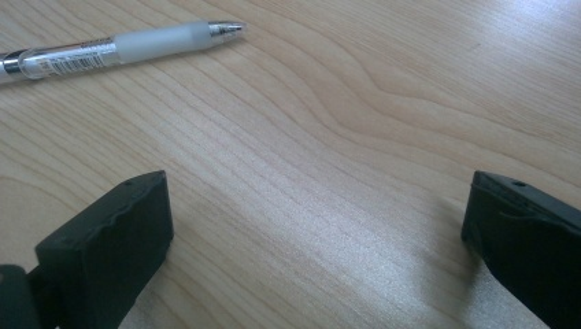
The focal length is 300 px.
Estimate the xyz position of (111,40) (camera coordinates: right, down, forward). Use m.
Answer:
(-0.073, -0.051, 0.121)

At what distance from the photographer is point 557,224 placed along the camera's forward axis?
0.192 ft

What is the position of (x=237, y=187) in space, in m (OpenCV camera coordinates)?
(-0.018, 0.008, 0.104)

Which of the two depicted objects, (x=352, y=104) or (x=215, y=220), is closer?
(x=215, y=220)

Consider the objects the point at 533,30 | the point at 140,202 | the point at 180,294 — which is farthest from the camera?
the point at 533,30

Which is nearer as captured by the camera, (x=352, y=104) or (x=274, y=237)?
(x=274, y=237)

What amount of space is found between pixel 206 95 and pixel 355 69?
0.210ft

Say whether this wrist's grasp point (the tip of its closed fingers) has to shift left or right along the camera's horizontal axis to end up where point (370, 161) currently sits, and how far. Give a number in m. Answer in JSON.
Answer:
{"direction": "right", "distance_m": 0.020}

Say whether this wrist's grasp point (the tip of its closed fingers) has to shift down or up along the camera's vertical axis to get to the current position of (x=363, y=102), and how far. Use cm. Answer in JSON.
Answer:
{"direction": "up", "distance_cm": 3.1}

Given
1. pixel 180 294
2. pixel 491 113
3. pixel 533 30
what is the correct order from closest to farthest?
pixel 180 294
pixel 491 113
pixel 533 30

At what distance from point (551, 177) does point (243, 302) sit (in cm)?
11.4

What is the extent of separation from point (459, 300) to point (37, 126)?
162mm

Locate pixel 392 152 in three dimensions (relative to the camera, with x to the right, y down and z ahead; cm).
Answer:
(3.8, -0.4, 10.9)

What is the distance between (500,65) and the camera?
128 mm

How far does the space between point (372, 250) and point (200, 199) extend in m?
0.06

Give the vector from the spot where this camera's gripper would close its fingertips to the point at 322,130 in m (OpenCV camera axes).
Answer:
(0.004, -0.019, 0.001)

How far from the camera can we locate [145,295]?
0.290 feet

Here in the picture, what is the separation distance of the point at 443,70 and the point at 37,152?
0.17 m

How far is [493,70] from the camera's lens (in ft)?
0.42

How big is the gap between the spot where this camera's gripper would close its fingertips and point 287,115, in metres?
0.03

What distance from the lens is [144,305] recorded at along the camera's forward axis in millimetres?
87

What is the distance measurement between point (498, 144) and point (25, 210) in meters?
0.17

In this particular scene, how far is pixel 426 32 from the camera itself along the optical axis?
0.451ft

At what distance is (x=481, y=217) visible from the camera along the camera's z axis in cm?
7.7

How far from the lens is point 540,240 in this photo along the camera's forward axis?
0.06 metres

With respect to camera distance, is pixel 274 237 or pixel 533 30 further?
pixel 533 30

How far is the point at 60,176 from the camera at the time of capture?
10.6cm
